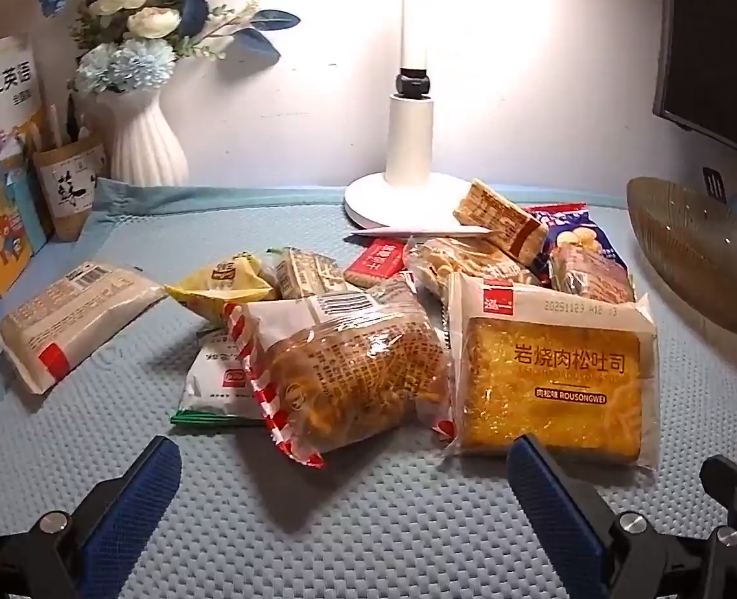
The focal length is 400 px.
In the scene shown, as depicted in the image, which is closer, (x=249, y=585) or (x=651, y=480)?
(x=249, y=585)

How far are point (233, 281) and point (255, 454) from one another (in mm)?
99

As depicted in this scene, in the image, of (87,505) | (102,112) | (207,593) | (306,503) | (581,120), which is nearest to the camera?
(87,505)

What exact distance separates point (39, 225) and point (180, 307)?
0.31 m

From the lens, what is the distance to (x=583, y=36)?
1.276ft

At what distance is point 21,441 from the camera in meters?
0.17

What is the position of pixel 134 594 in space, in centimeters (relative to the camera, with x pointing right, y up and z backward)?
(-10.1, -12.8, -11.6)

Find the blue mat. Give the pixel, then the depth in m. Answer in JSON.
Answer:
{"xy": [341, 594], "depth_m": 0.131}

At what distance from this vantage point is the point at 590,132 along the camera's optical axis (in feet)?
1.55

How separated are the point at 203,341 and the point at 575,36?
555 millimetres

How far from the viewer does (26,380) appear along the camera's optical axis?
0.606 feet

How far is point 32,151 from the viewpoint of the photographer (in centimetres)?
33.2

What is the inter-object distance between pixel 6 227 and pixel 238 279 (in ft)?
1.14

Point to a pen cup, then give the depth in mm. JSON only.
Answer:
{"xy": [72, 185], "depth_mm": 357}

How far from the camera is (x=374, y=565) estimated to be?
141 millimetres

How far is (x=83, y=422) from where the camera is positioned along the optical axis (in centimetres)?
18.5

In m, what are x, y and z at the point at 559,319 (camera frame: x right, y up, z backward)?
(0.102, -0.009, -0.196)

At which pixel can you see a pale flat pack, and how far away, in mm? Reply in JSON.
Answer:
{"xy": [72, 321], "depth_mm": 224}

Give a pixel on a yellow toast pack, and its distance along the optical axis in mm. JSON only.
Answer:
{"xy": [552, 380], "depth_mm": 183}

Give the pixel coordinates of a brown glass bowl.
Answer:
(724,257)

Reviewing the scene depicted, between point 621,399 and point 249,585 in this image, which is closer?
point 249,585

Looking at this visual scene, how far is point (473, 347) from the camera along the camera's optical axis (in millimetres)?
198
